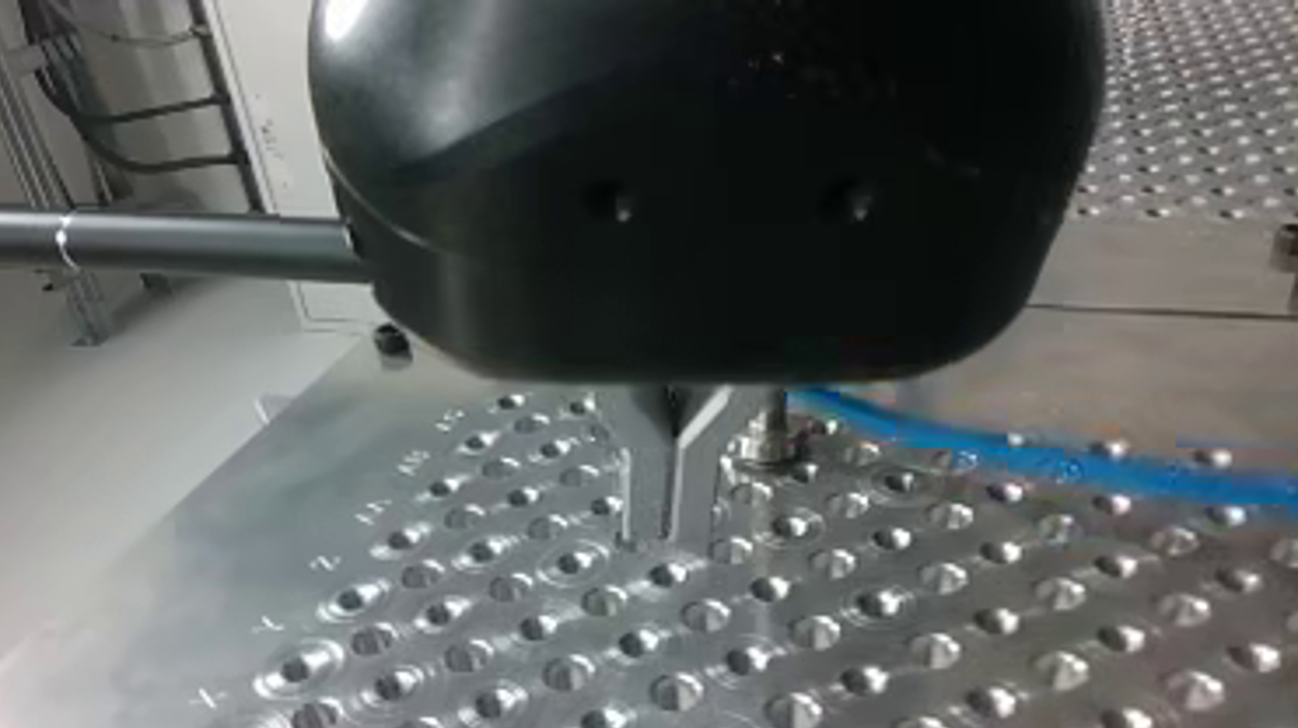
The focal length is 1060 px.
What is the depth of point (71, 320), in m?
2.10
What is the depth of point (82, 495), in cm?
161.0
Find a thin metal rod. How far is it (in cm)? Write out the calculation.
Location: (243, 246)
Endpoints: (97, 266), (99, 210)
Span in the image = √((99 - 97)² + (266 - 210)²) = 56 px
Physical span ≈ 2.8 cm
Depth = focal length · physical span / span in the image = 1060 · 2.8 / 56 = 53.0 cm
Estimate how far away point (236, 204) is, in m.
2.15
